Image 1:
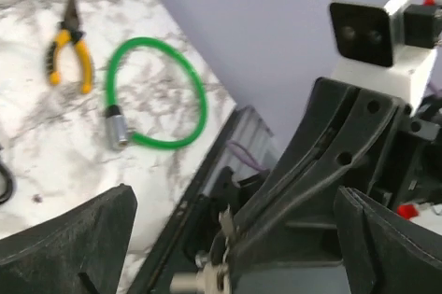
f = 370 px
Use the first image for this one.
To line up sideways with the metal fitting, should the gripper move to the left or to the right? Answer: Left.
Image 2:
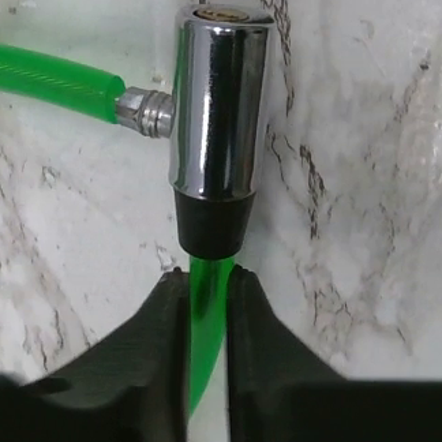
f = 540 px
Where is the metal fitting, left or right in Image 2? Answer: Left.
